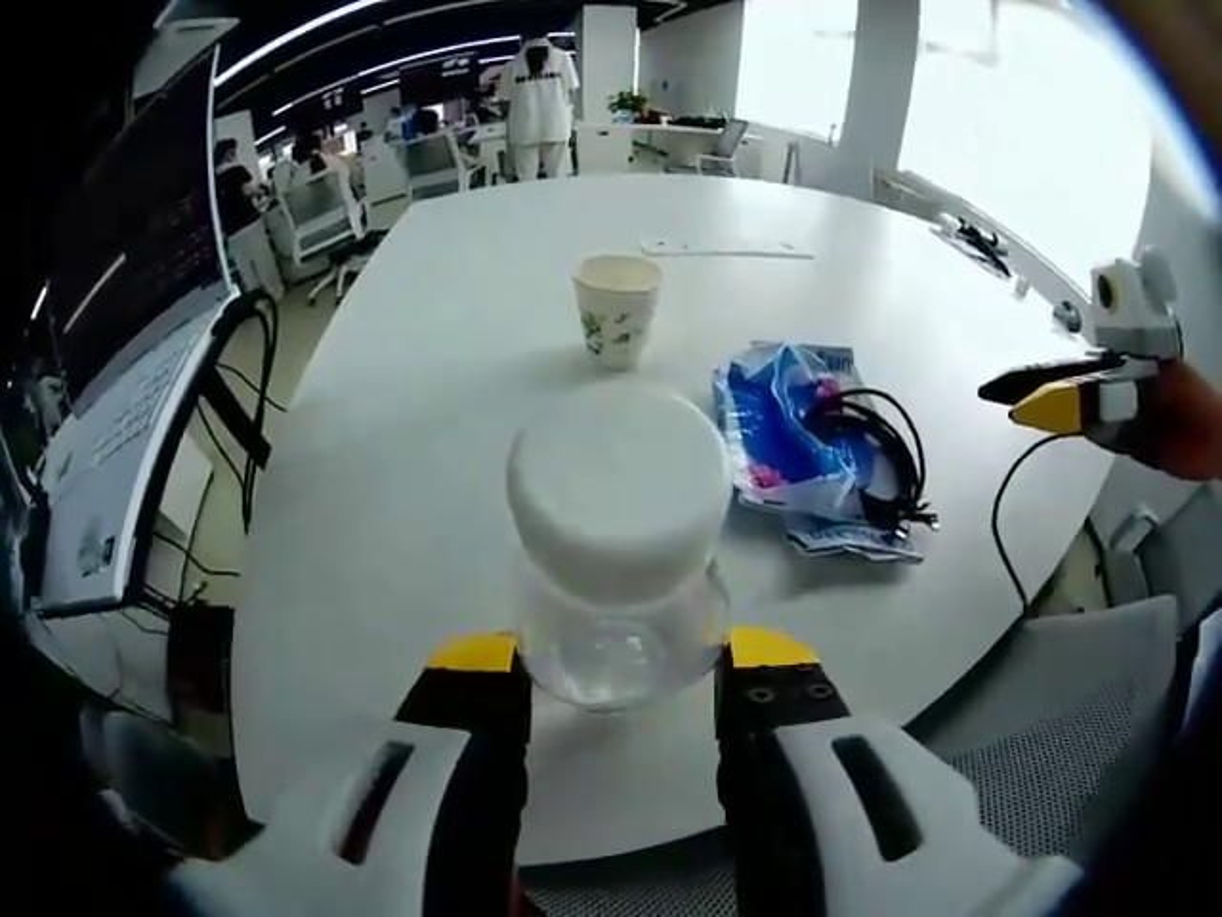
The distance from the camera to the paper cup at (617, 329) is 300 mm.
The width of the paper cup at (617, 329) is 56 mm.
